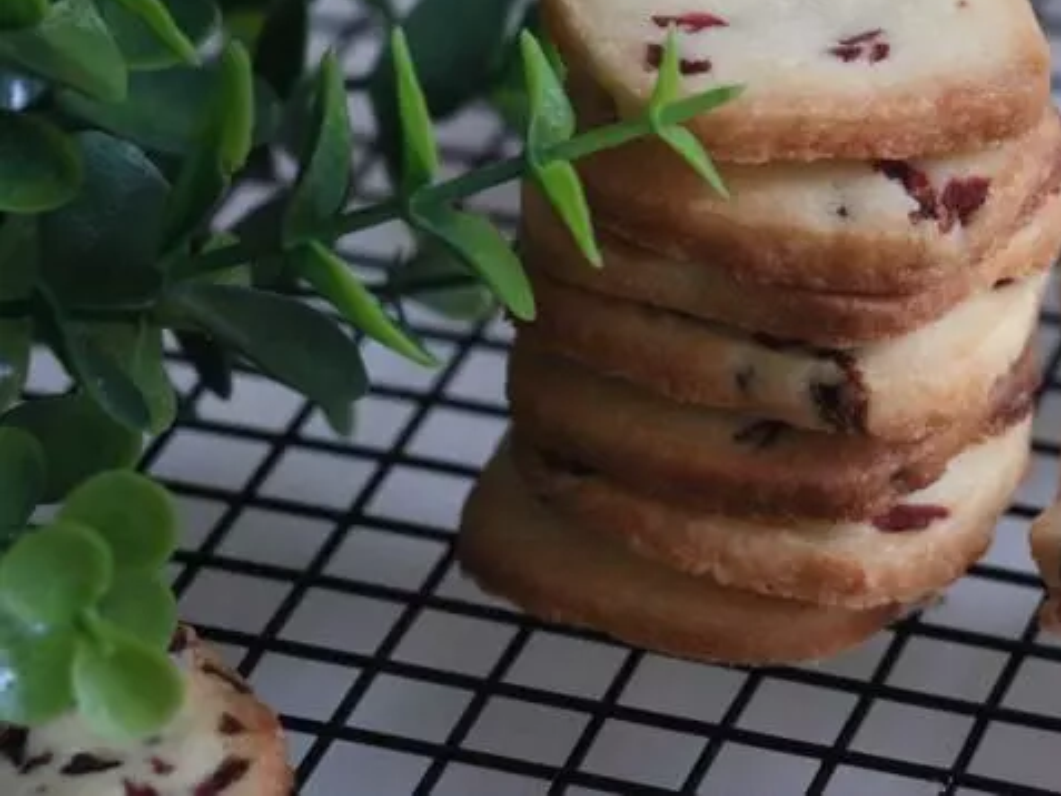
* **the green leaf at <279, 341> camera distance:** 36.8 centimeters
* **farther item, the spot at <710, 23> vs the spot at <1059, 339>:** the spot at <1059, 339>
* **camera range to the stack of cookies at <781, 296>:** 37.2 centimeters
